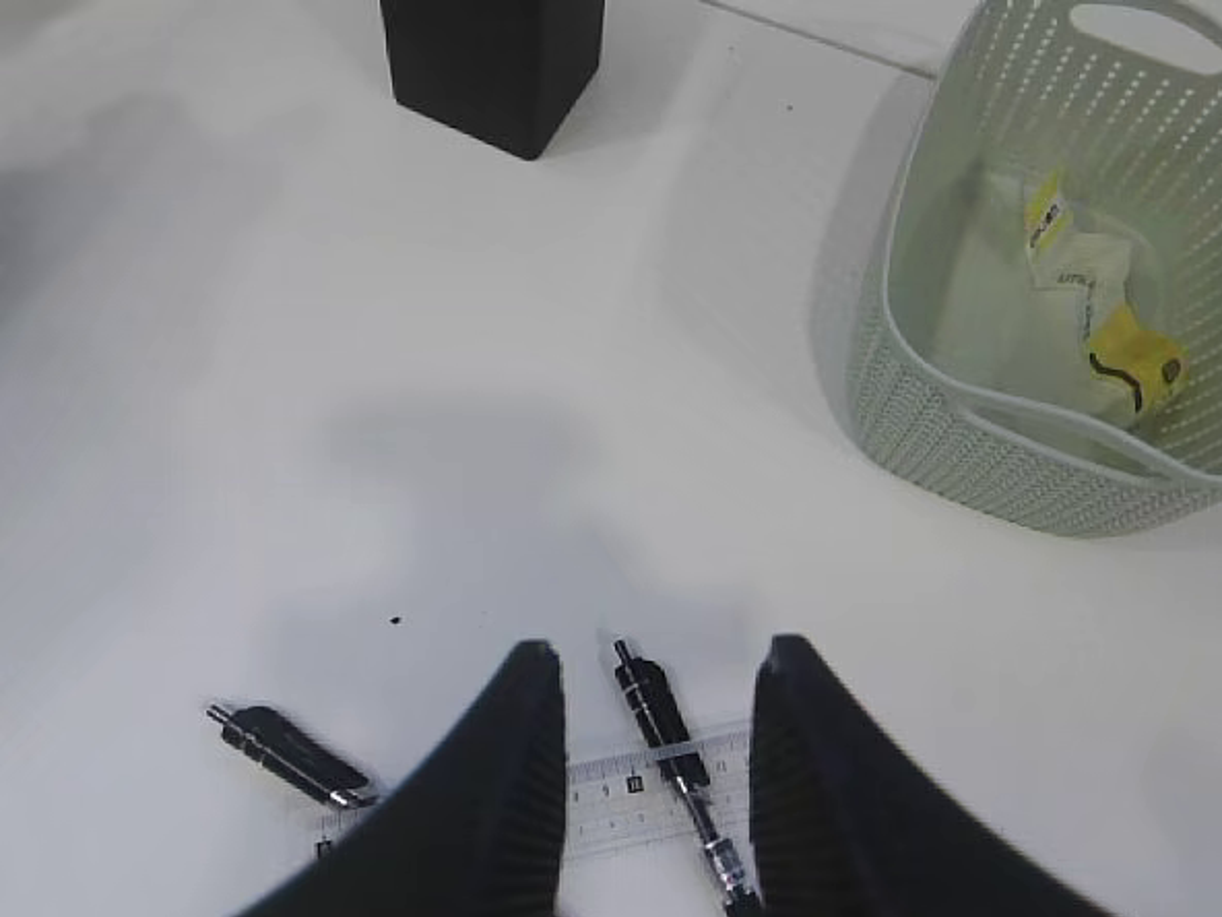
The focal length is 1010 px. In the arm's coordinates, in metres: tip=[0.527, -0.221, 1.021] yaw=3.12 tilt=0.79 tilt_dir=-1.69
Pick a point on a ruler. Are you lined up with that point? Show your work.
Ruler: pixel (640, 779)
Spot straight below the gripper: (575, 780)
Gap right in the picture ≈ 0.021 m
Gap up in the picture ≈ 0.000 m
Picture right, in the arm's axes = (cos(yaw), sin(yaw)) = (cos(3.12), sin(3.12)) = (-1.000, 0.022)
Picture up, in the arm's axes = (-sin(yaw), cos(yaw)) = (-0.022, -1.000)
Move = gap right × picture right + gap up × picture up = 0.021 × (-1.000, 0.022) + 0.000 × (-0.022, -1.000) = (-0.021, 0.000) m
New position = tip + move = (0.527, -0.221) + (-0.021, 0.000) = (0.506, -0.221) m
Length of the move = √((-0.021)² + 0.000²) = 0.021 m
Lined up (within 0.02 m)? 0.021 ≥ 0.02, so no
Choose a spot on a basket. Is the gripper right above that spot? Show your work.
Basket: pixel (971, 445)
Spot straight below the gripper: (575, 780)
Gap right in the picture ≈ 0.133 m
Gap up in the picture ≈ 0.107 m
Picture right, in the arm's axes = (cos(yaw), sin(yaw)) = (cos(3.12), sin(3.12)) = (-1.000, 0.022)
Picture up, in the arm's axes = (-sin(yaw), cos(yaw)) = (-0.022, -1.000)
Move = gap right × picture right + gap up × picture up = 0.133 × (-1.000, 0.022) + 0.107 × (-0.022, -1.000) = (-0.135, -0.104) m
New position = tip + move = (0.527, -0.221) + (-0.135, -0.104) = (0.392, -0.325) m
Length of the move = √((-0.135)² + (-0.104)²) = 0.170 m
Lined up (within 0.02 m)? 0.170 ≥ 0.02, so no
